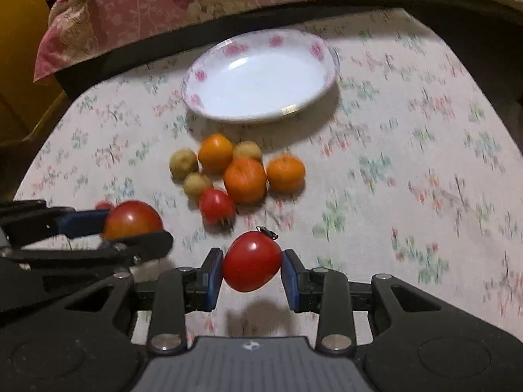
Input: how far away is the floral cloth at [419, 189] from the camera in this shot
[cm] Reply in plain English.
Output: From where the picture was taken, the floral cloth at [419, 189] is about 21.8 centimetres away.
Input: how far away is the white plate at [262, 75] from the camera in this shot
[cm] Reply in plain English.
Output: From where the picture was taken, the white plate at [262, 75] is about 34.4 centimetres away.
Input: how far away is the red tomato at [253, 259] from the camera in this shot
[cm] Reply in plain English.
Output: From where the picture was taken, the red tomato at [253, 259] is about 13.5 centimetres away.
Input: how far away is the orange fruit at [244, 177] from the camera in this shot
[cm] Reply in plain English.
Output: From where the picture was taken, the orange fruit at [244, 177] is about 23.4 centimetres away.
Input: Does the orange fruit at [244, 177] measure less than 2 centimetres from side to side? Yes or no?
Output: no
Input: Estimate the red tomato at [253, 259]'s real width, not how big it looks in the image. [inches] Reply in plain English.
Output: Width-wise, the red tomato at [253, 259] comes in at 1.2 inches.
